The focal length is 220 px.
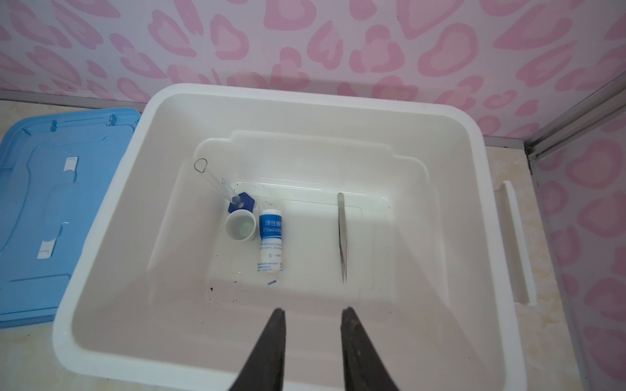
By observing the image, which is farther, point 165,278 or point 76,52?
point 76,52

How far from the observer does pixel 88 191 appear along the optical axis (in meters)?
0.369

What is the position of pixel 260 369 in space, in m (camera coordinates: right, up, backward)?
(-0.015, -0.047, -0.064)

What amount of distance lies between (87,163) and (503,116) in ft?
2.410

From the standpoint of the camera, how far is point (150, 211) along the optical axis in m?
0.213

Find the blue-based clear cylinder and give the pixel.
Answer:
(219, 184)

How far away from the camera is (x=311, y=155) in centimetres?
29.4

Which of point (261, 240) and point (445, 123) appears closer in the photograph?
point (445, 123)

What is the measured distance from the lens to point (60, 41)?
0.354m

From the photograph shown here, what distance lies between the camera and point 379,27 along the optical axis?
0.282m

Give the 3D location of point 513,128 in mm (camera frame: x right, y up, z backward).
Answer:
(371, 116, -400)

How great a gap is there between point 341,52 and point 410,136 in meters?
0.166

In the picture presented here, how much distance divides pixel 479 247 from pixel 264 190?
291 mm

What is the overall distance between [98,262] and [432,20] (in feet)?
1.354

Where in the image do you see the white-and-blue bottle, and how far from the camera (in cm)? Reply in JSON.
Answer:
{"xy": [270, 240], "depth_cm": 30.8}

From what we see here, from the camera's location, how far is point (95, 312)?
16.7 cm

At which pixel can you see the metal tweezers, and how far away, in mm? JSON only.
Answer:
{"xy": [342, 237], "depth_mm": 340}

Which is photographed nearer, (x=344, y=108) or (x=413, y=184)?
(x=344, y=108)

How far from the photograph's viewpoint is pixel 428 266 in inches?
9.41

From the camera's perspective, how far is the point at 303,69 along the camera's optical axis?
1.141 feet

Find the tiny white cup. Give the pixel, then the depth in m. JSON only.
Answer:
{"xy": [241, 225], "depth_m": 0.323}
